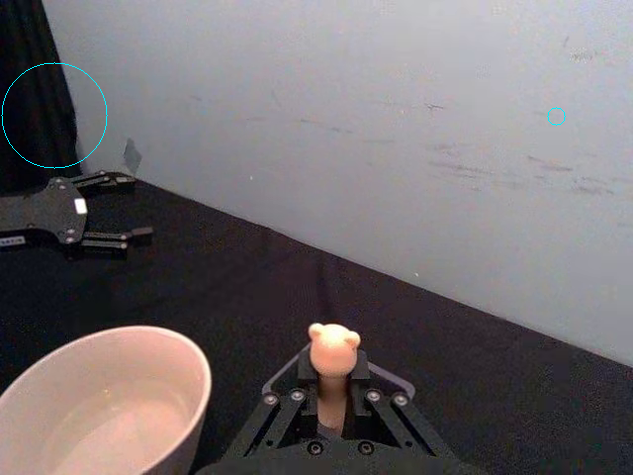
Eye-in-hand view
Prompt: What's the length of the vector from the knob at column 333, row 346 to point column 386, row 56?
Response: Around 14.9 in, point to point.

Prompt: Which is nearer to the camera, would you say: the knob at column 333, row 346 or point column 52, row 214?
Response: The knob at column 333, row 346 is nearer the lens.

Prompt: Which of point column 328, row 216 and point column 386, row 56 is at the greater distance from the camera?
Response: I think point column 328, row 216.

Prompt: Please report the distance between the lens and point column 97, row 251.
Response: That's 13.6 in.

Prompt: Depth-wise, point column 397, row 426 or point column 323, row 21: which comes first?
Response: Point column 397, row 426.

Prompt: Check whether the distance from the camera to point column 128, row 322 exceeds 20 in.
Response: No

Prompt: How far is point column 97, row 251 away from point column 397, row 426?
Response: It comes to 12.5 in.

